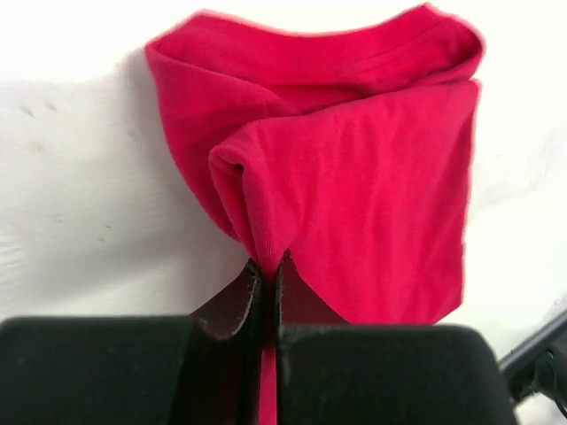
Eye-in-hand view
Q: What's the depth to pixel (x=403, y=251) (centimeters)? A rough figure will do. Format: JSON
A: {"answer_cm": 24}
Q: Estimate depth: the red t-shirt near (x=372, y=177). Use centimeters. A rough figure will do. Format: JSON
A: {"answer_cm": 20}
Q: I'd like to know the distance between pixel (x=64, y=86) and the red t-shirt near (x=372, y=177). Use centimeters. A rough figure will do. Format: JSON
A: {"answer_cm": 15}
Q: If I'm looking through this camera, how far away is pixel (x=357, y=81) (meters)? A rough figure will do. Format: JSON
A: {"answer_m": 0.19}
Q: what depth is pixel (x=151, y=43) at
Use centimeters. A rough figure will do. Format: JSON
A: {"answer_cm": 14}
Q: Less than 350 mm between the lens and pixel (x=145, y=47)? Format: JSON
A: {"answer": true}
